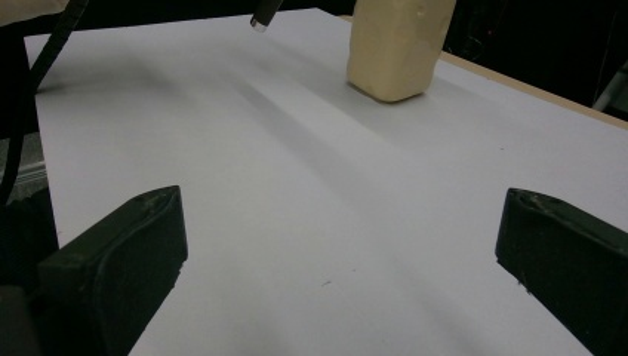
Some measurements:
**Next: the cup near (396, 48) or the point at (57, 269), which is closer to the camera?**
The point at (57, 269) is closer.

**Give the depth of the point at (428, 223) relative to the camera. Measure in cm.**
Maybe 22.7 centimeters.

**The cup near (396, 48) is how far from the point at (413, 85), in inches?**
Around 2.2 inches, point to point.

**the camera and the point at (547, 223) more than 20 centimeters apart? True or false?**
False.

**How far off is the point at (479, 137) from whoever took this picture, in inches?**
Maybe 12.7 inches.

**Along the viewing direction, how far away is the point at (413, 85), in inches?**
The depth is 14.2 inches.

